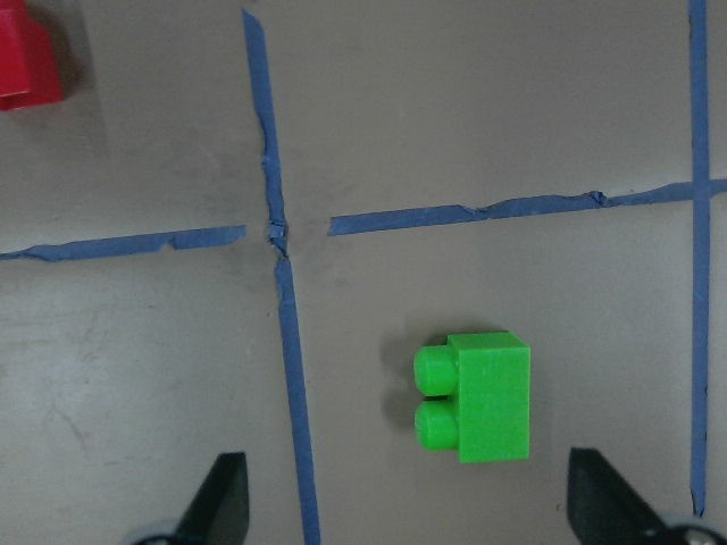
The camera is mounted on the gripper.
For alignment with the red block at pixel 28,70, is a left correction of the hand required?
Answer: Yes
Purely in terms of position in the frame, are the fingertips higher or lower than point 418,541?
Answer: Higher
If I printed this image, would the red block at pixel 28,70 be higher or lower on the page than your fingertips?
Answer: Higher
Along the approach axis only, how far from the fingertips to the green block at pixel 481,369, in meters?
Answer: Approx. 0.106m
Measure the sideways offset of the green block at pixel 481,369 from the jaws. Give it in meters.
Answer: Right 0.046m
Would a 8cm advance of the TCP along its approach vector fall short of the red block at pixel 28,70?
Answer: Yes
